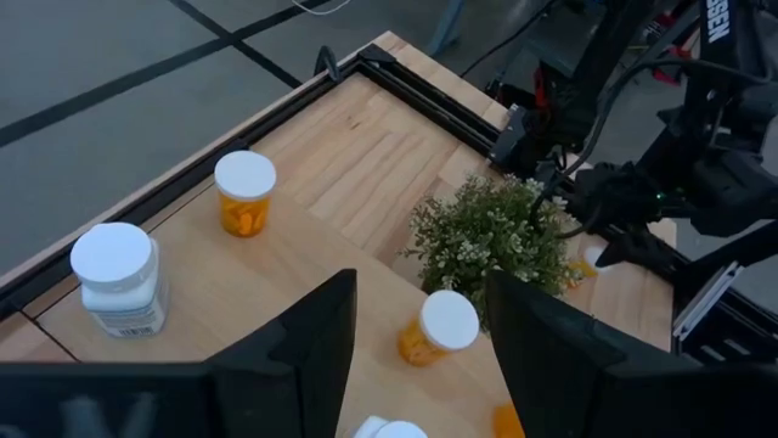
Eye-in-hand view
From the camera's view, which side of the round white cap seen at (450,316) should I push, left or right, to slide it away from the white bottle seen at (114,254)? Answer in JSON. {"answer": "left"}
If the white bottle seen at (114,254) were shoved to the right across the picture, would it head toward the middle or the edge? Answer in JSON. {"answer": "the middle"}
